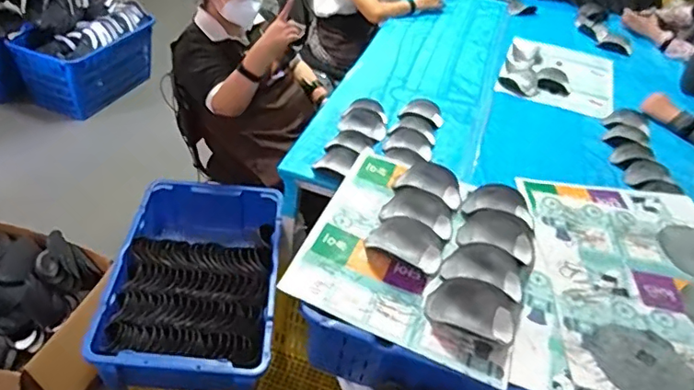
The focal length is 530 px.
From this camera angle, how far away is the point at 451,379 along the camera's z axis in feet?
3.021

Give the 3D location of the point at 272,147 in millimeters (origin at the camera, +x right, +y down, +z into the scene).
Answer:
(-269, -171, 1875)

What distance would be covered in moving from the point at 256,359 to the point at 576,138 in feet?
4.113

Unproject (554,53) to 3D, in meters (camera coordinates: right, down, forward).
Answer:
(0.837, -0.582, 2.285)

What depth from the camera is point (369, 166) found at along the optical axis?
3.995 feet

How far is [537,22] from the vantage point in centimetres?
263.4

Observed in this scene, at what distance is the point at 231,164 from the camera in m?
1.966

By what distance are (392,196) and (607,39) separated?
186.6 cm

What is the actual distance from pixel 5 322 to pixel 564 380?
1.410 meters

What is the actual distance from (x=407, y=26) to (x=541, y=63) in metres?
0.590

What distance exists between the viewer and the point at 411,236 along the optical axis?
105.4 centimetres

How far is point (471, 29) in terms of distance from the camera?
96.10 inches

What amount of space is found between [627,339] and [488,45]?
63.90 inches

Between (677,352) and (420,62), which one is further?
(420,62)

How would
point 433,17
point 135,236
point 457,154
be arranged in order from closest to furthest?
point 135,236 → point 457,154 → point 433,17

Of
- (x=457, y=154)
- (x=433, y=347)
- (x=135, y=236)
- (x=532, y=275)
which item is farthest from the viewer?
(x=457, y=154)

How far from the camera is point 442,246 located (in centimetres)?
106.2

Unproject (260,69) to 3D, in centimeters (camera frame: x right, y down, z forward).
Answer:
(-26.5, -38.4, 158.6)

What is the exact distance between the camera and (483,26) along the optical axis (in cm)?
249.9

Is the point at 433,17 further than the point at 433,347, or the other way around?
the point at 433,17

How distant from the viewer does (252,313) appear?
134.0cm

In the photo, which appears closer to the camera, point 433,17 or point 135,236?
point 135,236

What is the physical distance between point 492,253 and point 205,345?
0.696 metres
